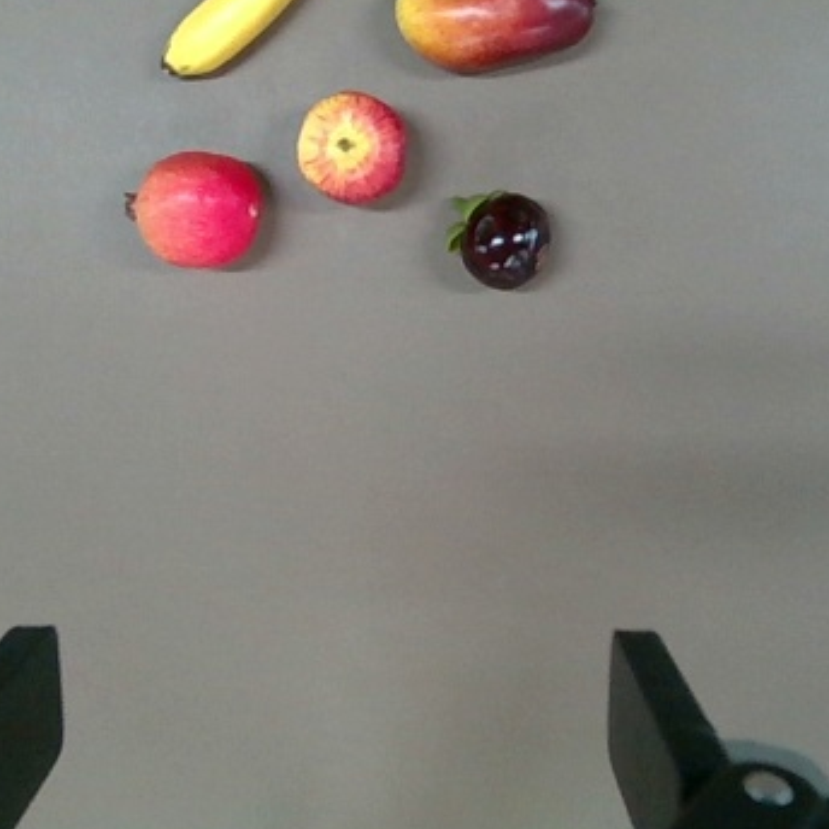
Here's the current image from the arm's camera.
What is the vertical displacement of the apple at pixel (350,148) from the gripper axis in the end effector's frame?
[a] down 13 centimeters
[b] up 13 centimeters
Answer: [b] up 13 centimeters
Along the approach direction, how far must the gripper still advance to reach the apple at pixel (350,148)?
[a] 5 centimeters
[b] 42 centimeters
[c] 11 centimeters
[d] 21 centimeters
Answer: [b] 42 centimeters
